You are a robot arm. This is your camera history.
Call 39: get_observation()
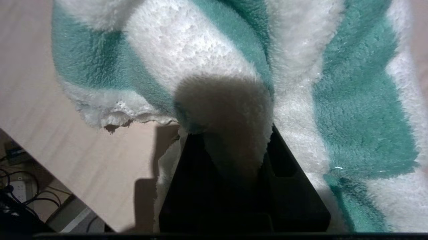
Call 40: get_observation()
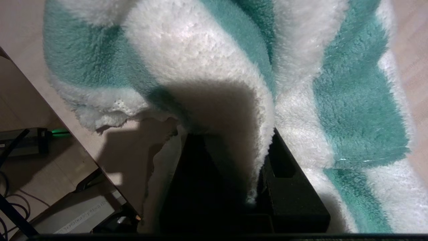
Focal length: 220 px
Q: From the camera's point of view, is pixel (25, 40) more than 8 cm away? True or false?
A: True
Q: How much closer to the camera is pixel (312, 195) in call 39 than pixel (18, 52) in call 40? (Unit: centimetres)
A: 5.4 cm
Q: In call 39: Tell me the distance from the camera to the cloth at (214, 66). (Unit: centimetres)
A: 8.1 cm
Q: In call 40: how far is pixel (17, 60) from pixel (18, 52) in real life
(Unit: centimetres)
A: 0.5 cm
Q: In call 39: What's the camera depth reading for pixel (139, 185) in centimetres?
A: 12.7 cm
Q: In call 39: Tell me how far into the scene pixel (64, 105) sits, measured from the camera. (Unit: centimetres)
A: 12.8 cm
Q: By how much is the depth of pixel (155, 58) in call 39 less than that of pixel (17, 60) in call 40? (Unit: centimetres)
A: 4.4 cm
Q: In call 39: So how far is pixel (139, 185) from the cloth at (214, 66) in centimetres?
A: 8.7 cm
